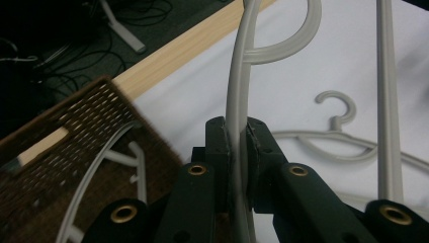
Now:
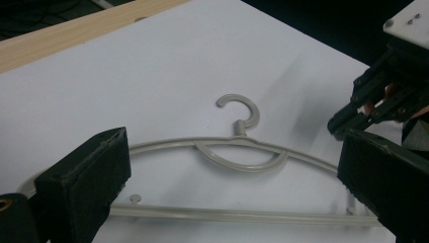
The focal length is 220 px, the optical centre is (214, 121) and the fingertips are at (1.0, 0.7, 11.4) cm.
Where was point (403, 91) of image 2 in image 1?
out of view
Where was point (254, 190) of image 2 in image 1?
[344, 176]
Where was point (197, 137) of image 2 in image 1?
[299, 130]
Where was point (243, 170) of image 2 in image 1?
[335, 160]
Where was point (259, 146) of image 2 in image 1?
[353, 140]
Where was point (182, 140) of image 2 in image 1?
[286, 132]
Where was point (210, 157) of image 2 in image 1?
[309, 146]
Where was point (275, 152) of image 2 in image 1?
[368, 147]
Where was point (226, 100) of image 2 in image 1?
[324, 97]
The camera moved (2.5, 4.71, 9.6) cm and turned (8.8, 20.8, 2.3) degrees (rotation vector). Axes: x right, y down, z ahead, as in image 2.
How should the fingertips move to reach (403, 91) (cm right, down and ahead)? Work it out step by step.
Same point in image 1: out of view, so can't triangulate
Estimated depth ~ 22.9 cm
Right of the camera = (x - centre x) * depth / focal length = (403 - 214) * 22.9 / 220 = 19.7 cm
Down from the camera = (y - centre y) * depth / focal length = (91 - 121) * 22.9 / 220 = -3.1 cm
Offset = (right, down, depth) - fingertips = (19.7, -3.1, 22.9) - (1.0, 0.7, 11.4) = (18.7, -3.8, 11.5) cm
Between the fingers? no
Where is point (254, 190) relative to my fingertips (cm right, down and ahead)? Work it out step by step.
Same point in image 1: (344, 176)
Lens distortion: small, but there's too little parallax to triangulate reliably
Estimated depth ~ 25.5 cm
Right of the camera = (x - centre x) * depth / focal length = (254 - 214) * 25.5 / 220 = 4.6 cm
Down from the camera = (y - centre y) * depth / focal length = (190 - 121) * 25.5 / 220 = 8.0 cm
Offset = (right, down, depth) - fingertips = (4.6, 8.0, 25.5) - (1.0, 0.7, 11.4) = (3.6, 7.3, 14.1) cm
Between the fingers? no
